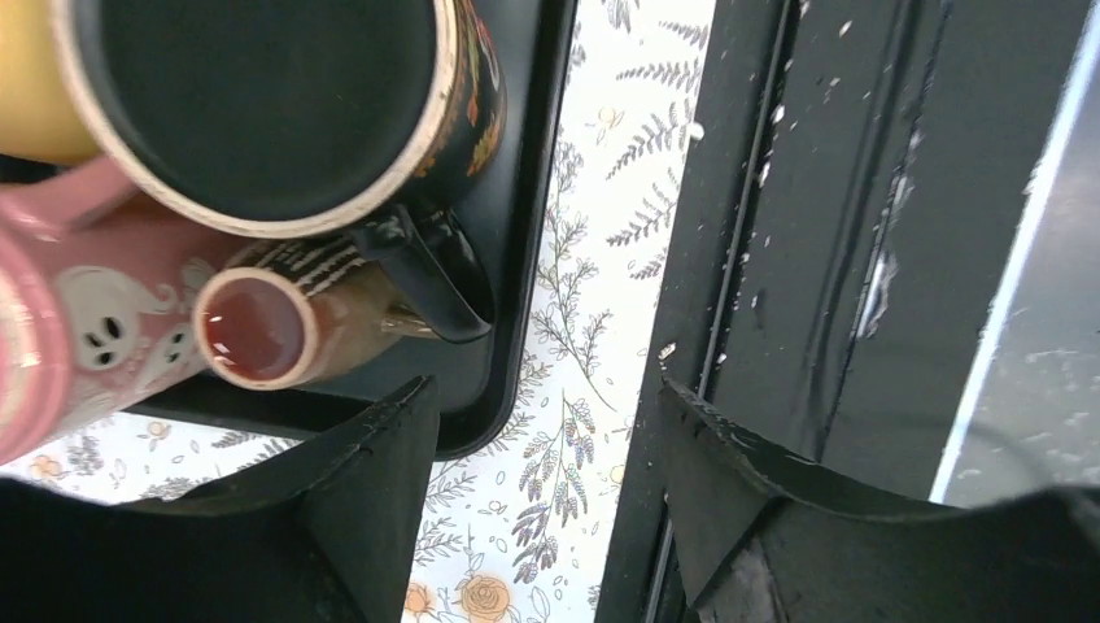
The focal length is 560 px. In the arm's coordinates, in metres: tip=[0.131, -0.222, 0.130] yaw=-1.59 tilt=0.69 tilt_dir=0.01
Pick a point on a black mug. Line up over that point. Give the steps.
Black mug: at (300, 117)
Spot straight below the gripper: (553, 310)
Gap right in the image ≈ -0.063 m
Gap up in the image ≈ 0.070 m
Image right, in the arm's axes = (cos(yaw), sin(yaw)) = (cos(-1.59), sin(-1.59)) = (-0.019, -1.000)
Image up, in the arm's axes = (-sin(yaw), cos(yaw)) = (1.000, -0.019)
Move = gap right × image right + gap up × image up = -0.063 × (-0.019, -1.000) + 0.070 × (1.000, -0.019) = (0.071, 0.062) m
New position = tip + move = (0.131, -0.222) + (0.071, 0.062) = (0.202, -0.160) m
Distance to move = √(0.071² + 0.062²) = 0.094 m
Lined up already (within 0.02 m)? 0.094 ≥ 0.02, so no
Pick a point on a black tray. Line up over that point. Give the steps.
Black tray: at (475, 369)
Spot straight below the gripper: (553, 310)
Gap right in the image ≈ -0.037 m
Gap up in the image ≈ -0.030 m
Image right, in the arm's axes = (cos(yaw), sin(yaw)) = (cos(-1.59), sin(-1.59)) = (-0.019, -1.000)
Image up, in the arm's axes = (-sin(yaw), cos(yaw)) = (1.000, -0.019)
Move = gap right × image right + gap up × image up = -0.037 × (-0.019, -1.000) + (-0.030) × (1.000, -0.019) = (-0.029, 0.038) m
New position = tip + move = (0.131, -0.222) + (-0.029, 0.038) = (0.102, -0.184) m
Distance to move = √((-0.029)² + 0.038²) = 0.048 m
Lined up already (within 0.02 m)? 0.048 ≥ 0.02, so no
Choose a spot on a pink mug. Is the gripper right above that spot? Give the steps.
Pink mug: at (108, 262)
Spot straight below the gripper: (553, 310)
Gap right in the image ≈ -0.151 m
Gap up in the image ≈ 0.028 m
Image right, in the arm's axes = (cos(yaw), sin(yaw)) = (cos(-1.59), sin(-1.59)) = (-0.019, -1.000)
Image up, in the arm's axes = (-sin(yaw), cos(yaw)) = (1.000, -0.019)
Move = gap right × image right + gap up × image up = -0.151 × (-0.019, -1.000) + 0.028 × (1.000, -0.019) = (0.031, 0.150) m
New position = tip + move = (0.131, -0.222) + (0.031, 0.150) = (0.162, -0.072) m
Distance to move = √(0.031² + 0.150²) = 0.153 m
Lined up (within 0.02 m)? 0.153 ≥ 0.02, so no
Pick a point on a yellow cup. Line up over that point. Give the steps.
Yellow cup: at (43, 135)
Spot straight below the gripper: (553, 310)
Gap right in the image ≈ -0.162 m
Gap up in the image ≈ 0.069 m
Image right, in the arm's axes = (cos(yaw), sin(yaw)) = (cos(-1.59), sin(-1.59)) = (-0.019, -1.000)
Image up, in the arm's axes = (-sin(yaw), cos(yaw)) = (1.000, -0.019)
Move = gap right × image right + gap up × image up = -0.162 × (-0.019, -1.000) + 0.069 × (1.000, -0.019) = (0.072, 0.161) m
New position = tip + move = (0.131, -0.222) + (0.072, 0.161) = (0.203, -0.061) m
Distance to move = √(0.072² + 0.161²) = 0.176 m
Lined up already (within 0.02 m)? 0.176 ≥ 0.02, so no
